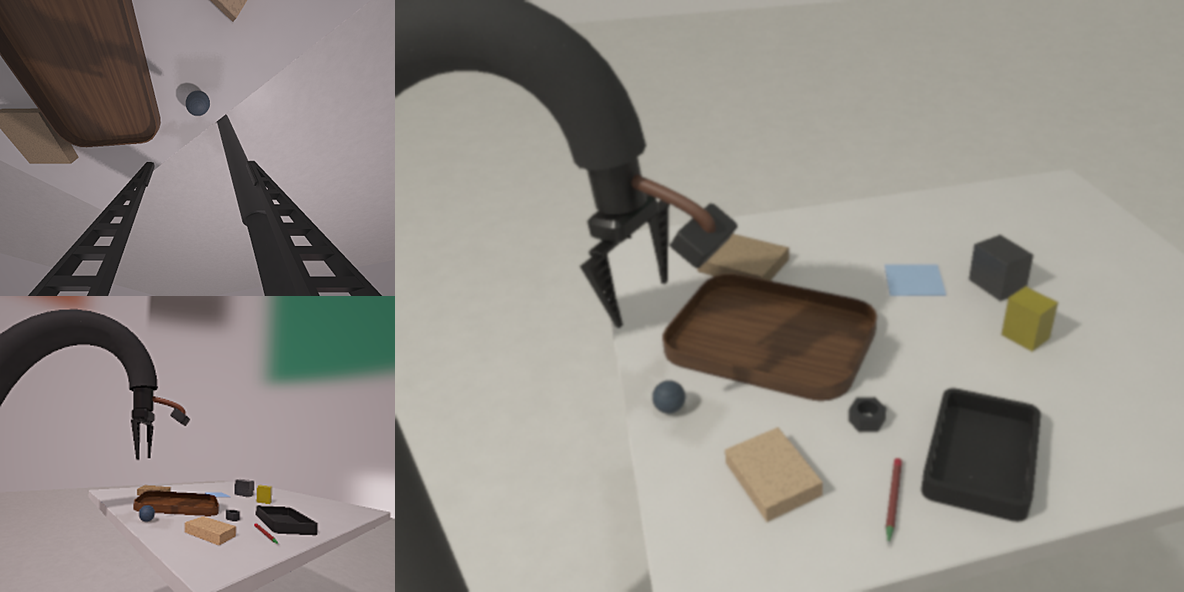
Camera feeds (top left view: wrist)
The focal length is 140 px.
**Question:** Relative to where the hand is now, is the box at (x=36, y=137) left or right?
**Answer:** left

**Question:** Along the direction of approach, how far does the tray lie ahead of the tips? Give it in mm. A rough figure will do. Number only.
**Answer:** 157

**Question:** what's the forward distance to the box at (x=36, y=137) from the fingertips along the approach axis
Give it in mm. A rough figure will do. Number only.
**Answer:** 130

**Question:** Should the end effector go left or right so it's aligned with the tray?
**Answer:** left

